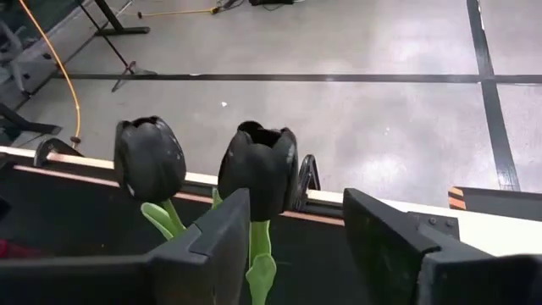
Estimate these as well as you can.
What's the move from fingertips to the green stem at 168,206, per gripper axis?
A. 7 centimeters to the left, 3 centimeters up and 4 centimeters forward
B. 7 centimeters to the right, 3 centimeters up and 4 centimeters forward
C. 7 centimeters to the left, 3 centimeters down and 4 centimeters forward
D. 7 centimeters to the right, 3 centimeters down and 4 centimeters forward
-> C.
